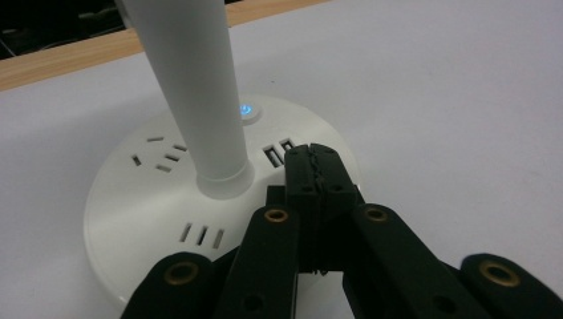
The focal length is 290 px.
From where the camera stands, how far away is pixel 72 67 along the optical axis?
10.32 inches

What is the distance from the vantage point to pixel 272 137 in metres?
0.139

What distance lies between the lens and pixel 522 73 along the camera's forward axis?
21.9 cm

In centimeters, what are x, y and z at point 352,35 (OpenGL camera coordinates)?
(6.4, 11.2, -25.9)

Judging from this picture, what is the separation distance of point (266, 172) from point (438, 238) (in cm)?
8.9

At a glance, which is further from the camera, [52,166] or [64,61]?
[64,61]

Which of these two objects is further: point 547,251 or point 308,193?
point 547,251

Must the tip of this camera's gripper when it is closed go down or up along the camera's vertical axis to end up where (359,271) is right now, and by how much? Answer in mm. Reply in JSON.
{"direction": "down", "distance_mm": 19}

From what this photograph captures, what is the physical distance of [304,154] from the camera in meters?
0.098

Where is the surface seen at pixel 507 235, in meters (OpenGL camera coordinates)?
(0.109, -0.037, -0.137)

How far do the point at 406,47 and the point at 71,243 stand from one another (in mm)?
273

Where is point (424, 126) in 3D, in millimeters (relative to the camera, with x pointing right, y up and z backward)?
(92, 21, -185)

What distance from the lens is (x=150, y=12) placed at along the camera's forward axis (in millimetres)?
63

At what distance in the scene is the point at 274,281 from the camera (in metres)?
0.052

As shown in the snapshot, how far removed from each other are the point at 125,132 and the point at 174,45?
141mm

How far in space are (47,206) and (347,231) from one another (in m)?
0.162

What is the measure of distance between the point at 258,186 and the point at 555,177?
0.544 feet

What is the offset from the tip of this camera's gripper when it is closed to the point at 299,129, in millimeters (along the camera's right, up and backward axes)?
(-1, 22, -29)

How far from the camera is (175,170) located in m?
0.126

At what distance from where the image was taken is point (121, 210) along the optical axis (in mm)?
114

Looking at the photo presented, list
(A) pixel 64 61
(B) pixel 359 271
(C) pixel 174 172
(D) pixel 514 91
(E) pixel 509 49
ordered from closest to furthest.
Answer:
(B) pixel 359 271 < (C) pixel 174 172 < (D) pixel 514 91 < (E) pixel 509 49 < (A) pixel 64 61

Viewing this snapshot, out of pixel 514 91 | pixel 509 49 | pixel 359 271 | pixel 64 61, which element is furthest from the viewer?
pixel 64 61

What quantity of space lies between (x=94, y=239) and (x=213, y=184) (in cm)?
4.8

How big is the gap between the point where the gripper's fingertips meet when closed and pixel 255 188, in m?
0.022

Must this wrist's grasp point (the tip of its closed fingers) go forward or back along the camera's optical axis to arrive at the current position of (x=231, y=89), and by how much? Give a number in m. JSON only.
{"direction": "back", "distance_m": 0.025}

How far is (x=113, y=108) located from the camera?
0.203 metres
